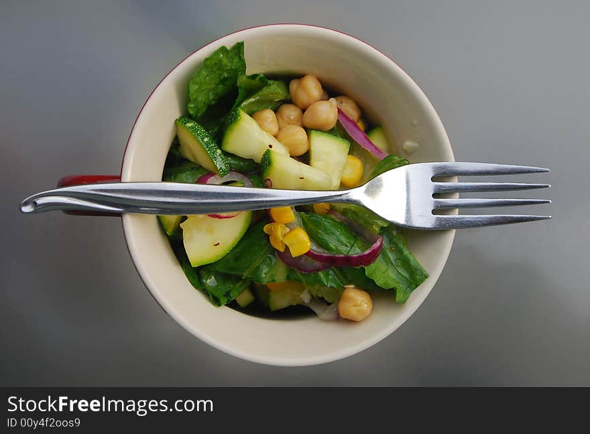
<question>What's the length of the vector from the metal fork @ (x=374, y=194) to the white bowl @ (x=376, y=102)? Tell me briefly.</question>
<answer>~4.3cm</answer>
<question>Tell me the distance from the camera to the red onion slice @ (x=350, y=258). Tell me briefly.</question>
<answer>Maybe 30.0cm.</answer>
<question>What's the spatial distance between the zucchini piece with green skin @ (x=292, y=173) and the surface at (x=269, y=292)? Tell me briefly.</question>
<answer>Around 5.4cm.</answer>
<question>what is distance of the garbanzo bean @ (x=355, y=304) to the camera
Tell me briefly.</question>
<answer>About 30.2cm.</answer>
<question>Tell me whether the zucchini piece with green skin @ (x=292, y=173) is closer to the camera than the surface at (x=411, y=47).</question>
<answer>yes</answer>
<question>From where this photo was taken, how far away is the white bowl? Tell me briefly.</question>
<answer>Roughly 31.7cm.</answer>
